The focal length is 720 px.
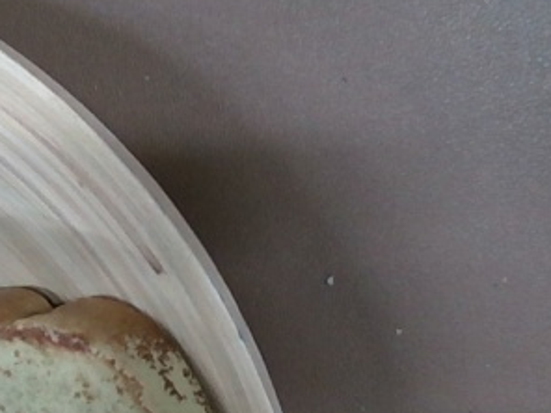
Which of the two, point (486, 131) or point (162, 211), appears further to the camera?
point (486, 131)

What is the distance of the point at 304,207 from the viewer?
0.600ft

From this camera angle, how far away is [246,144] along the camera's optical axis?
7.20 inches

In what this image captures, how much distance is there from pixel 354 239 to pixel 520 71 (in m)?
0.05

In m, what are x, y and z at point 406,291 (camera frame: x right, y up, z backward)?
(0.033, -0.022, -0.183)

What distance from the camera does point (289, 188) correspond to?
18.3 cm

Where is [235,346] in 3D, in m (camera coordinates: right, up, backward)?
(-0.008, -0.029, -0.144)

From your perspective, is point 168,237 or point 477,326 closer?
point 168,237

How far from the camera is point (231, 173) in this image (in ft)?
0.60

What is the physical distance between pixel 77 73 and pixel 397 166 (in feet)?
0.27

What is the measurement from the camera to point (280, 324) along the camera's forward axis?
0.611ft

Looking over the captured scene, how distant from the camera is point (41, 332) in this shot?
14.6cm

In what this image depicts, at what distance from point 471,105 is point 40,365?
4.52 inches

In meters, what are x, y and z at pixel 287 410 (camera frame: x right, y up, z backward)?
(0.003, -0.054, -0.188)

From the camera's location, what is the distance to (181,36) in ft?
0.60

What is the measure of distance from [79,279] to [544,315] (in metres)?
0.11

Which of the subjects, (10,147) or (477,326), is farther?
(477,326)

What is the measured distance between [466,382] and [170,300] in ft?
0.27

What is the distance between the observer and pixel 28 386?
0.15 m

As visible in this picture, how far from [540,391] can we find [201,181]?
100 mm

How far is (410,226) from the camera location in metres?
0.18
